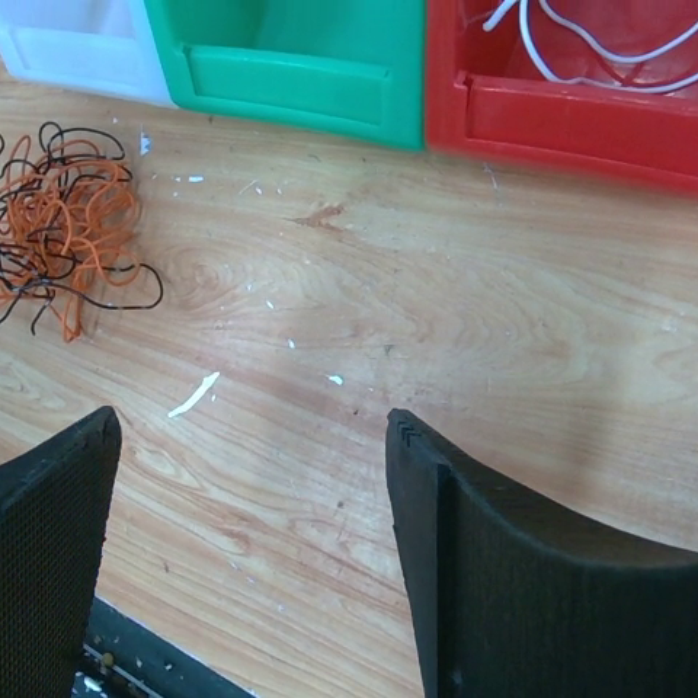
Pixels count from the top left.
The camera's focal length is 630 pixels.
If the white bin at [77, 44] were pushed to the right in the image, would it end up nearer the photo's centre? yes
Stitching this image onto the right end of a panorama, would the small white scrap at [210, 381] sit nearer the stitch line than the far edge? yes
